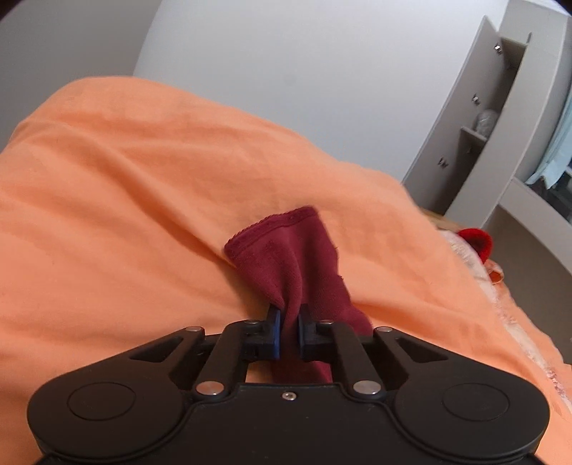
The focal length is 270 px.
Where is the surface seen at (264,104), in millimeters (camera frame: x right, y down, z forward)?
(-129, -624, 1053)

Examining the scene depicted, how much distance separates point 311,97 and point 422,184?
41.63 inches

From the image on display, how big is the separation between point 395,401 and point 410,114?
1645 millimetres

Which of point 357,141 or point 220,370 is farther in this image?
point 357,141

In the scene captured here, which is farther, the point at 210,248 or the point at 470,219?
the point at 470,219

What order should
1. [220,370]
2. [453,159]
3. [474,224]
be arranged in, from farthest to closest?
1. [453,159]
2. [474,224]
3. [220,370]

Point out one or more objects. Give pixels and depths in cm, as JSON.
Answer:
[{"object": "orange bedspread", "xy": [125, 179], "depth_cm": 16.4}]

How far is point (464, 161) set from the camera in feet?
5.582

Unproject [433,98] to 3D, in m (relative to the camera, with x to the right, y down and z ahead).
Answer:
(0.848, -0.909, 1.285)

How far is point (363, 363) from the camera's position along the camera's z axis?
7.1 cm

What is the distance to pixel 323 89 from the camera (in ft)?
3.591

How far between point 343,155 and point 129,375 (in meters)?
1.453

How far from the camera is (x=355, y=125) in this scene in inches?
49.93

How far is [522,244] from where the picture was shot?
1.458 metres

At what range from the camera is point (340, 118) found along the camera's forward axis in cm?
122.4

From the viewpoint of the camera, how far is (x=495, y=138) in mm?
1253

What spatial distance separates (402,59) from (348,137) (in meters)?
0.560

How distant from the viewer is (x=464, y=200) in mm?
1467
